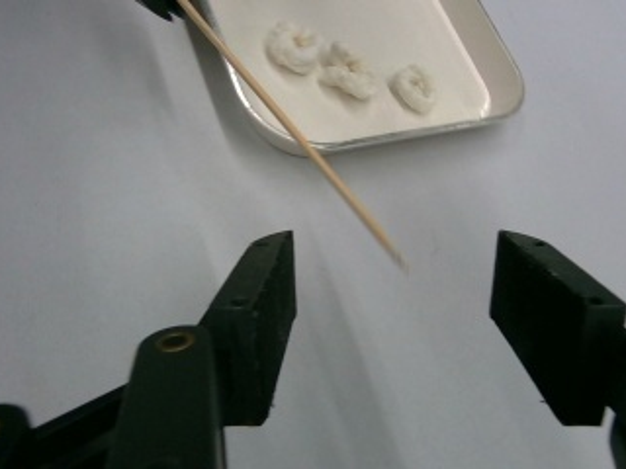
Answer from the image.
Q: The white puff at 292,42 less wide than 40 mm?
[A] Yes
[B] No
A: [A] Yes
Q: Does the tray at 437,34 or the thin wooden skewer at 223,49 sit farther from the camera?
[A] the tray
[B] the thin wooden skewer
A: [A] the tray
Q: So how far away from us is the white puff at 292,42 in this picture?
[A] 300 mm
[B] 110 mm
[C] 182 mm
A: [C] 182 mm
